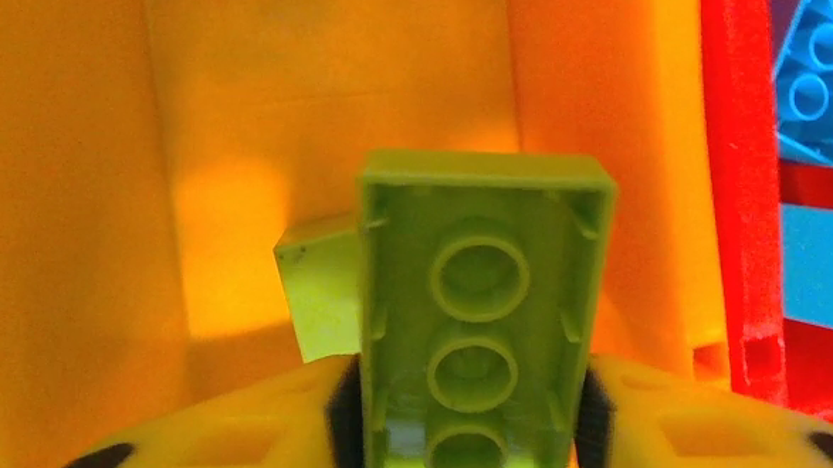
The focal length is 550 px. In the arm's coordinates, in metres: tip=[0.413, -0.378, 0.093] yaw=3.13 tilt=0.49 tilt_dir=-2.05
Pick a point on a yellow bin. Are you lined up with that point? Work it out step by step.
Yellow bin: at (237, 14)
Spot straight below the gripper: (469, 380)
Error right in the picture: about -0.046 m
Error up in the picture: about 0.078 m
Picture right, in the arm's axes = (cos(yaw), sin(yaw)) = (cos(3.13), sin(3.13)) = (-1.000, 0.012)
Picture up, in the arm's axes = (-sin(yaw), cos(yaw)) = (-0.012, -1.000)
Move = error right * picture right + error up * picture up = -0.046 * (-1.000, 0.012) + 0.078 * (-0.012, -1.000) = (0.045, -0.079) m
New position = tip + move = (0.413, -0.378) + (0.045, -0.079) = (0.458, -0.457) m
Length of the move = sqrt(0.045^2 + (-0.079)^2) = 0.091 m
Lined up (within 0.02 m)? 0.091 >= 0.02, so no
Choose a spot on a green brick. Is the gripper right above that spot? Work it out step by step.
Green brick: at (484, 244)
Spot straight below the gripper: (469, 380)
Error right in the picture: about -0.001 m
Error up in the picture: about 0.026 m
Picture right, in the arm's axes = (cos(yaw), sin(yaw)) = (cos(3.13), sin(3.13)) = (-1.000, 0.012)
Picture up, in the arm's axes = (-sin(yaw), cos(yaw)) = (-0.012, -1.000)
Move = error right * picture right + error up * picture up = -0.001 * (-1.000, 0.012) + 0.026 * (-0.012, -1.000) = (0.001, -0.026) m
New position = tip + move = (0.413, -0.378) + (0.001, -0.026) = (0.414, -0.404) m
Length of the move = sqrt(0.001^2 + (-0.026)^2) = 0.026 m
Lined up (within 0.02 m)? 0.026 >= 0.02, so no
